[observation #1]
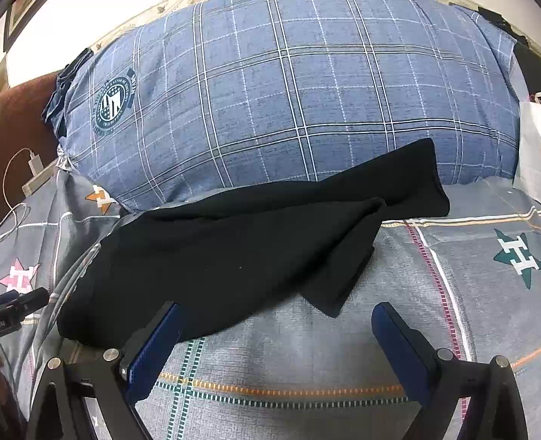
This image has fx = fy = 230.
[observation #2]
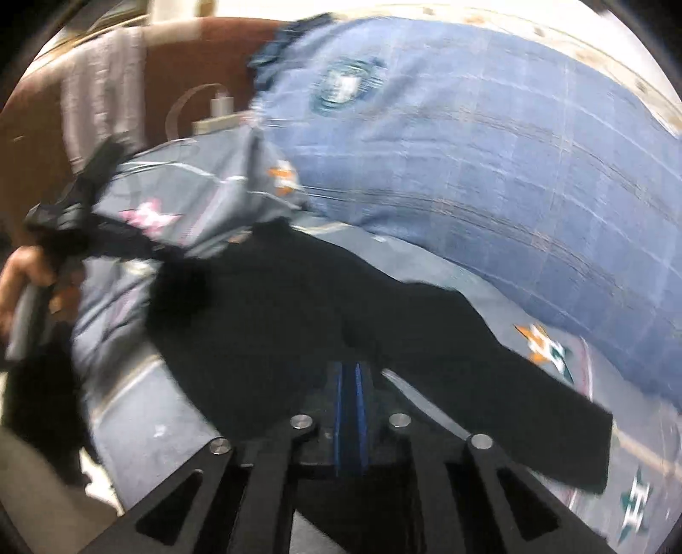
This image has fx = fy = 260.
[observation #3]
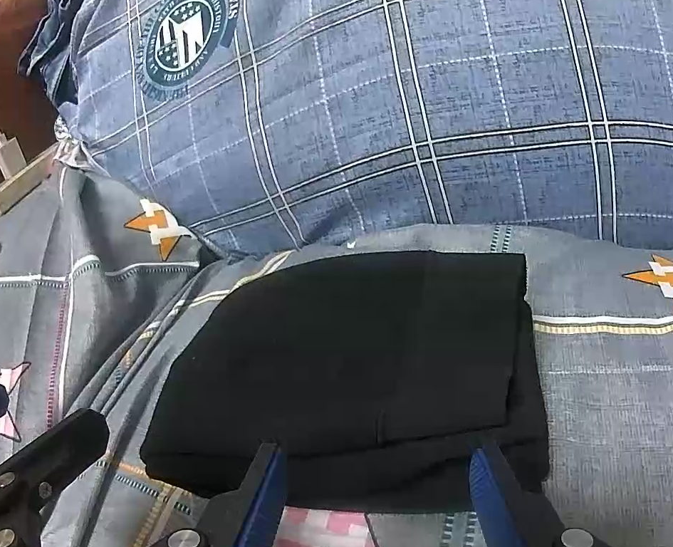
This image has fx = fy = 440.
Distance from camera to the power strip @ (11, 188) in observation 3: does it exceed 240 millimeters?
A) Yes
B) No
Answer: A) Yes
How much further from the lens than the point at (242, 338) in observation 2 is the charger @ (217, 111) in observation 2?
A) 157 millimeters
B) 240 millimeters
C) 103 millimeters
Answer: B) 240 millimeters
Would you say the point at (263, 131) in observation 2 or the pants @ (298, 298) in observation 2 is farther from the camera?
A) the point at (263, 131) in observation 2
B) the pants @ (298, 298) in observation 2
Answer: A) the point at (263, 131) in observation 2
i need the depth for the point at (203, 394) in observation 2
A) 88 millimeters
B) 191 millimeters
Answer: B) 191 millimeters
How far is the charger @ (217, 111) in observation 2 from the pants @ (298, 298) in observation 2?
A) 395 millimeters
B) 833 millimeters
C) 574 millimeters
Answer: C) 574 millimeters
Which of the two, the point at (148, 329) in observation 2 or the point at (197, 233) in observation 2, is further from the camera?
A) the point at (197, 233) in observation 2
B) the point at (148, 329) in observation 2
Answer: A) the point at (197, 233) in observation 2
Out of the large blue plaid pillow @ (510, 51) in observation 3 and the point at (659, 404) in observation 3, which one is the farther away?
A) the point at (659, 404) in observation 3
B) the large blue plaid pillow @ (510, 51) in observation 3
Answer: B) the large blue plaid pillow @ (510, 51) in observation 3
